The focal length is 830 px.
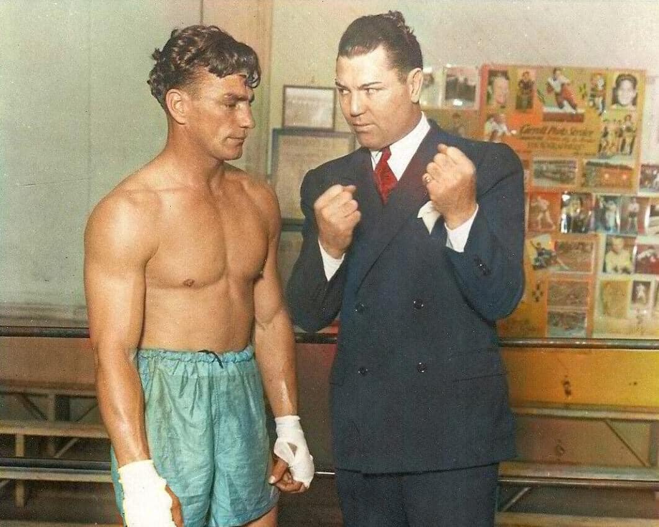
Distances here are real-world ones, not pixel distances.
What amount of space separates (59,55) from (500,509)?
178 cm

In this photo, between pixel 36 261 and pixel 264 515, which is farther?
pixel 36 261

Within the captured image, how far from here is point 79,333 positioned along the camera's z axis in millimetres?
1749

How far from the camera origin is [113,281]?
139 centimetres

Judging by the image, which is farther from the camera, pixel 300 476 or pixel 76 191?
pixel 76 191

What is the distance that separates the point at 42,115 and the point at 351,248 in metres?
0.83

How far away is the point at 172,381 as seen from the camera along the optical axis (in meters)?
1.45

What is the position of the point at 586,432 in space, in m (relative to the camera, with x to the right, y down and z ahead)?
(0.88, 0.58, 2.84)

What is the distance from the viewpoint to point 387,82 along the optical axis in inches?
59.2

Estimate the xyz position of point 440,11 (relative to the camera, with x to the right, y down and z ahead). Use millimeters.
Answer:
(241, -550, 1814)

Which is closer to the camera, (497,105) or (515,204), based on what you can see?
(515,204)

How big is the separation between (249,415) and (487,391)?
435mm

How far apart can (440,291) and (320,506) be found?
3.01 feet

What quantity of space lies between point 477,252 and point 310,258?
0.34 m

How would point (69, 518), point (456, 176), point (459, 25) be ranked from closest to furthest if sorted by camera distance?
point (456, 176), point (459, 25), point (69, 518)

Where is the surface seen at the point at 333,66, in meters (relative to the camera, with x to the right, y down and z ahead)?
(0.01, -0.43, 1.83)

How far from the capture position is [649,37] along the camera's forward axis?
1.85 meters

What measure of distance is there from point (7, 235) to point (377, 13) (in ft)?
3.24

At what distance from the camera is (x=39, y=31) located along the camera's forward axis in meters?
1.87

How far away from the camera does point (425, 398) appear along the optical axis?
153cm

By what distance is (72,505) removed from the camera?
233cm

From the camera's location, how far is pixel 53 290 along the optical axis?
1.97m

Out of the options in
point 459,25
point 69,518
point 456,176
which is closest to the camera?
point 456,176
